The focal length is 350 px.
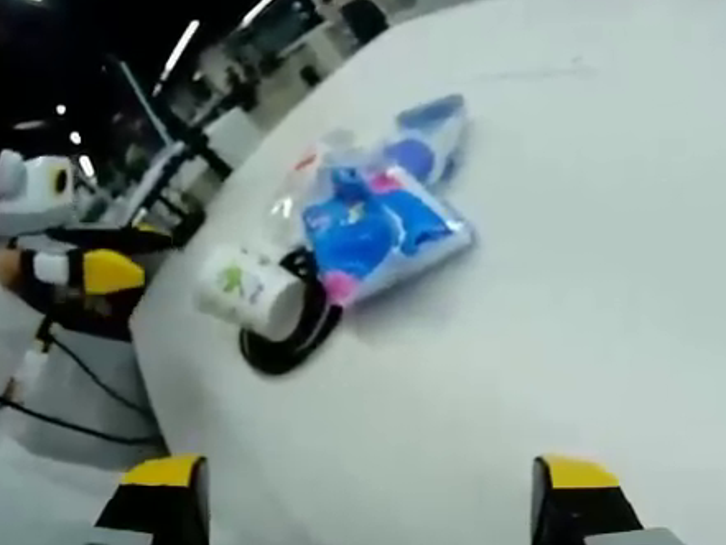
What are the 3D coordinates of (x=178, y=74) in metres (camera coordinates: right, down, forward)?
(-2.454, -2.738, 3.691)

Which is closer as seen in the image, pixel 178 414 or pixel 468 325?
pixel 468 325

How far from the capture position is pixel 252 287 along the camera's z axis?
253 millimetres

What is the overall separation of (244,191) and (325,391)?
49.5 centimetres

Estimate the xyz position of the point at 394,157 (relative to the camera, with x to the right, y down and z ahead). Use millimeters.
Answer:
(32, -120, 349)

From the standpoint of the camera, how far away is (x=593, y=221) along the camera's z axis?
18.9 cm

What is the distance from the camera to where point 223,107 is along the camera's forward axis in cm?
412.4

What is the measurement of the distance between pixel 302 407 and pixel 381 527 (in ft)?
0.350

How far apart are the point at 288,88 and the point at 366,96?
4.237m

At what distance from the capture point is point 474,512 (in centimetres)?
13.2

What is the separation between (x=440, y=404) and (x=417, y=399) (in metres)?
0.015

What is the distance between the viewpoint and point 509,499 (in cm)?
12.7

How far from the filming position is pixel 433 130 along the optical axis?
33.9cm

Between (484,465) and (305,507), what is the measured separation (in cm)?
11.6

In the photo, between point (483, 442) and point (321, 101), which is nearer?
point (483, 442)

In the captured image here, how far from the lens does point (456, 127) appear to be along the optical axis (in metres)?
0.312

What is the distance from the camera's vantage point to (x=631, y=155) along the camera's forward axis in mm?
196

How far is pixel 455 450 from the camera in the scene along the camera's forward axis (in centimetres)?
15.9

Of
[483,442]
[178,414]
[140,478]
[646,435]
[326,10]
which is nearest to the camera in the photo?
[140,478]

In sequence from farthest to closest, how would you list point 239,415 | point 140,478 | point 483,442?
point 239,415, point 483,442, point 140,478

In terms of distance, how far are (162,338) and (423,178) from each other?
43.2 centimetres

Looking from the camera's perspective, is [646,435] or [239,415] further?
[239,415]

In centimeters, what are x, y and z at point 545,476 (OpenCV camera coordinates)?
(4.9, 5.2, 7.1)
